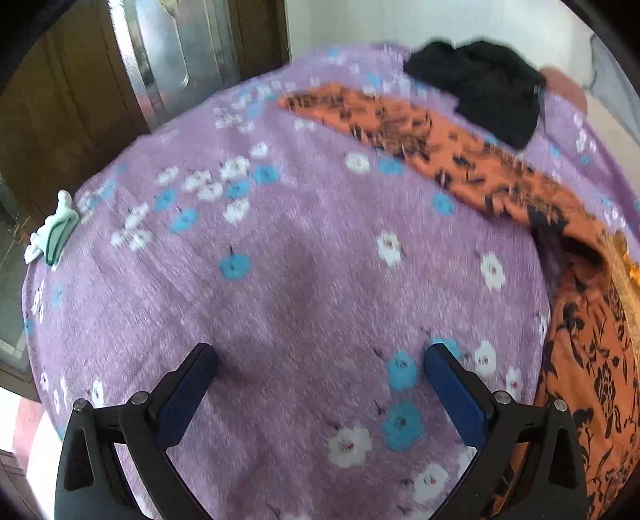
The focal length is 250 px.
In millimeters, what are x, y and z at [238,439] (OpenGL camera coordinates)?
(-38, -75, -91)

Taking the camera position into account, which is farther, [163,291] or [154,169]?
[154,169]

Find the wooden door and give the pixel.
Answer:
[60,108]

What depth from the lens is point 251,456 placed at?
0.283 ft

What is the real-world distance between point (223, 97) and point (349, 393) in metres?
0.428

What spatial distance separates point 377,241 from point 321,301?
0.177 ft

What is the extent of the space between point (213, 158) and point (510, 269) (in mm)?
271

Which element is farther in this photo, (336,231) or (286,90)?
(286,90)

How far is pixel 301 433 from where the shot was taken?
94mm

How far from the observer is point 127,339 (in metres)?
0.105

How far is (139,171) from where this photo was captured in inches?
7.74

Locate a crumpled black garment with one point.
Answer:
(487, 91)

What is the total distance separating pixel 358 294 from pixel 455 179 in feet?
0.443

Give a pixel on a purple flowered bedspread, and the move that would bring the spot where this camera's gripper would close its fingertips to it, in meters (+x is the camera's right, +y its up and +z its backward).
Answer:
[304, 280], offset (-0.008, 0.032, -0.004)

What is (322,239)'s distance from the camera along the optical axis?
150mm

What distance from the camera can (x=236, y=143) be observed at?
217 millimetres

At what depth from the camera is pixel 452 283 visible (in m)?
0.135

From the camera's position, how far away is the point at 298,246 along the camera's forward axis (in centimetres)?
14.7

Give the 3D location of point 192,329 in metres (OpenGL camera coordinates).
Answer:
(-0.068, -0.028, -0.118)

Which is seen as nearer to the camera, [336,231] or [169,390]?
[169,390]
